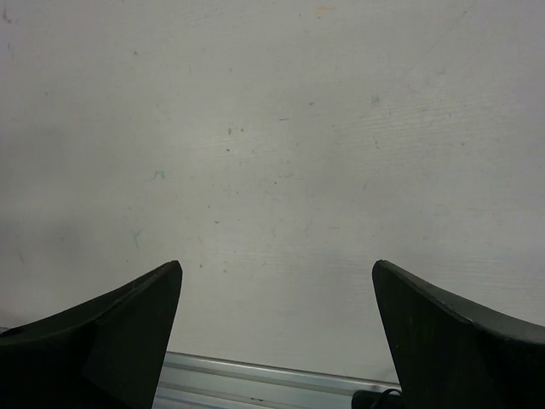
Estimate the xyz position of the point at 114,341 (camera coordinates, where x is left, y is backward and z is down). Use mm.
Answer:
(44, -88, 35)

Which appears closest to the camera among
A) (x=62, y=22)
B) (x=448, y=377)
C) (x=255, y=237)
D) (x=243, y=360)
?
(x=448, y=377)

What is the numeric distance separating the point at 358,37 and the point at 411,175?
13.8 cm

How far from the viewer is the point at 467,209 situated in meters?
0.297

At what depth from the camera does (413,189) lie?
1.018 feet

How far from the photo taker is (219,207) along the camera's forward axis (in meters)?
0.383

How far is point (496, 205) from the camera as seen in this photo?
0.289 m

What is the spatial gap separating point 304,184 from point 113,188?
0.257 meters

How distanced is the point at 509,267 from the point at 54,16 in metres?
0.599

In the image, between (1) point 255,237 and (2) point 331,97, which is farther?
(1) point 255,237

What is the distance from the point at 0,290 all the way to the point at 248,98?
529 mm

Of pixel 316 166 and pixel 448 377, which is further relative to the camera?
pixel 316 166

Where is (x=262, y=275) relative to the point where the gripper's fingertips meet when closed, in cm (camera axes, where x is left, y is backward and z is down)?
(1.7, -22.5, 5.5)

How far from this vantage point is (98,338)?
0.080 meters

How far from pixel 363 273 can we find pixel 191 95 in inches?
10.62

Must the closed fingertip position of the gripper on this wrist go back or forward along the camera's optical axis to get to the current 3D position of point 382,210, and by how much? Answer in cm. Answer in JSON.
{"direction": "forward", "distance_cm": 17.3}

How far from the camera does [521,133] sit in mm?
277

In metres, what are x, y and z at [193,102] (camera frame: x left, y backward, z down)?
(0.097, -0.379, -0.122)

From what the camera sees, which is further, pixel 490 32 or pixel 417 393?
pixel 490 32

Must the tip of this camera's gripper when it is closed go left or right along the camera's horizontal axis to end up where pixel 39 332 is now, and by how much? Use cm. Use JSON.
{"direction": "left", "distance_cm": 4.9}

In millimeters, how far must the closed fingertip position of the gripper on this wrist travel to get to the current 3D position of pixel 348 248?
202

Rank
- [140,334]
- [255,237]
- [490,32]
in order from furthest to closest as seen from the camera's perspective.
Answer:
1. [255,237]
2. [490,32]
3. [140,334]

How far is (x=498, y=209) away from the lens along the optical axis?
0.289 metres

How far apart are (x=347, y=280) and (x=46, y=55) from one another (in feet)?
1.596

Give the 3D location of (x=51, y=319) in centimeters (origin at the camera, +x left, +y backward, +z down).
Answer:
(5.7, -8.3, 2.7)

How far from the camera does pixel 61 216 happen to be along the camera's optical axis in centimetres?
47.3

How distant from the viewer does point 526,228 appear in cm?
28.3
